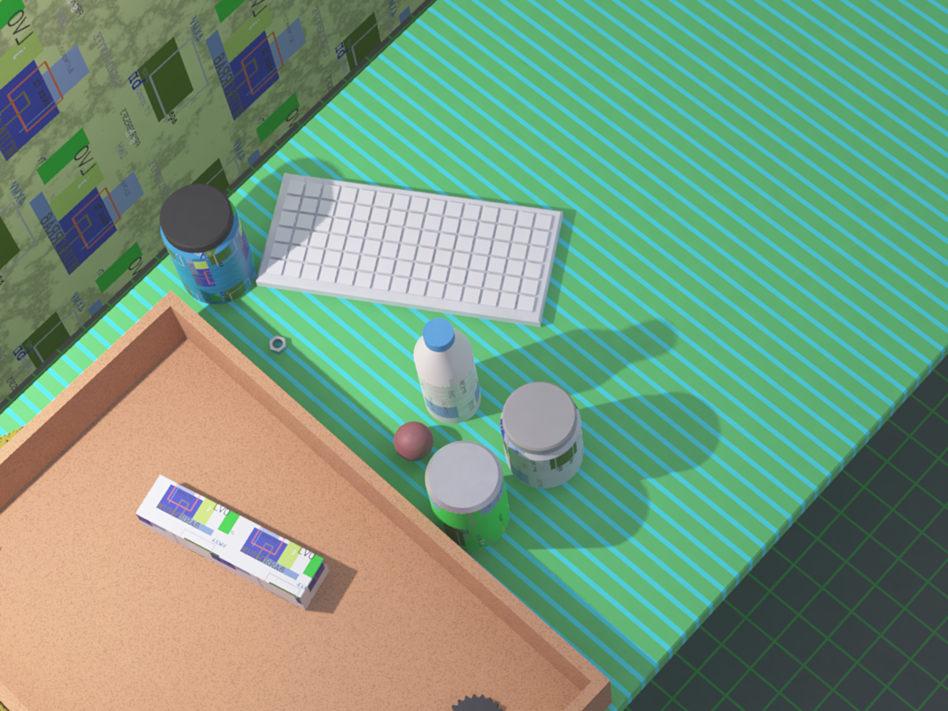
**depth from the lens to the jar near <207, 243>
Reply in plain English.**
Estimated at 2.23 metres.

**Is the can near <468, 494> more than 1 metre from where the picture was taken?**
Yes.

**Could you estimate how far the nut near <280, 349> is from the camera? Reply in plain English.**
About 2.31 metres from the camera.

